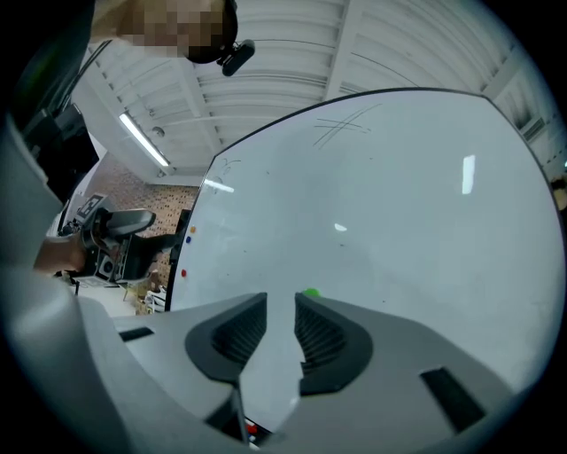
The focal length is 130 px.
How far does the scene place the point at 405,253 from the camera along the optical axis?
5.59 inches

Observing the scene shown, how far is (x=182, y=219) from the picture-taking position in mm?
1375

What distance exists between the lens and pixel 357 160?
0.722ft

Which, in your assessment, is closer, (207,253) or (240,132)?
(207,253)

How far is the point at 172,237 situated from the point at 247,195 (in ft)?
0.670

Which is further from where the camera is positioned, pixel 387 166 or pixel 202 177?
pixel 202 177

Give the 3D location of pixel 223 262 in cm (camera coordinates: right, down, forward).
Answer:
(-14.7, 9.3, 30.7)

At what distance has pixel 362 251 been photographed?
173 mm

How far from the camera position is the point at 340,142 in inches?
9.90

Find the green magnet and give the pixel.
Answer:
(310, 293)

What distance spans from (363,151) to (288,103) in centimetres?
155.7

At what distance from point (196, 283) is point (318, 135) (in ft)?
1.759

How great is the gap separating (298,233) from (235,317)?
0.591ft

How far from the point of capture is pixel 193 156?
6.863 feet

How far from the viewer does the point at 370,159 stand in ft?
0.679

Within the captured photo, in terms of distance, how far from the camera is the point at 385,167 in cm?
18.9

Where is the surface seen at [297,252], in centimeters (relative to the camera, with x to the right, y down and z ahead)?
(2.3, 4.6, 22.3)

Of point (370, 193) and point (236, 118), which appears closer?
point (370, 193)
